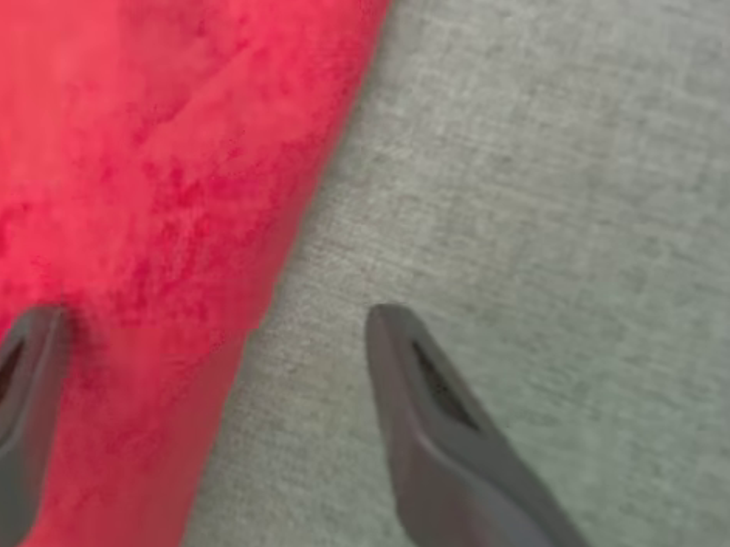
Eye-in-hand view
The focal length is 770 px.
The camera's distance to the surface at 575,360 comes out to 0.13 m.
The camera is separated from the surface at 307,437 by 0.13 m.
The distance of the surface at 292,296 from the surface at 571,430 is about 0.05 m.
The distance of the surface at 307,437 from the surface at 253,175 is about 0.05 m.
The estimated depth of the surface at 637,13 from the camera is 0.13 m.
The camera is separated from the surface at 571,430 by 0.13 m.
